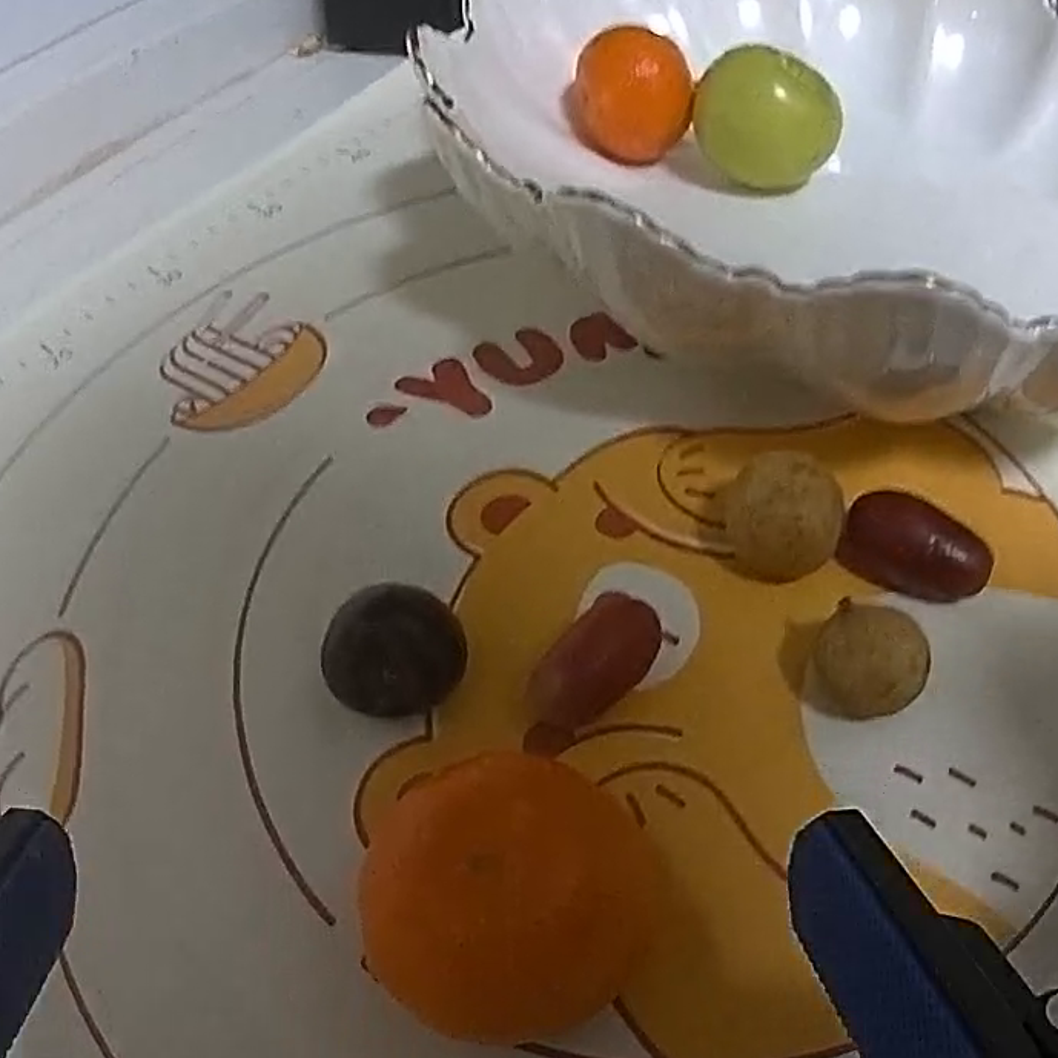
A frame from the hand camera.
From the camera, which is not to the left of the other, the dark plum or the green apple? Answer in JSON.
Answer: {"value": "the green apple"}
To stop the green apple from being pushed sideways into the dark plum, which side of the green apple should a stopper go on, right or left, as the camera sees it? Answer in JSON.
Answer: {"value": "left"}
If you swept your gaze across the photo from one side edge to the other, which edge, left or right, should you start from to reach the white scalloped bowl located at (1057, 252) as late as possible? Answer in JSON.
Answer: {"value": "left"}
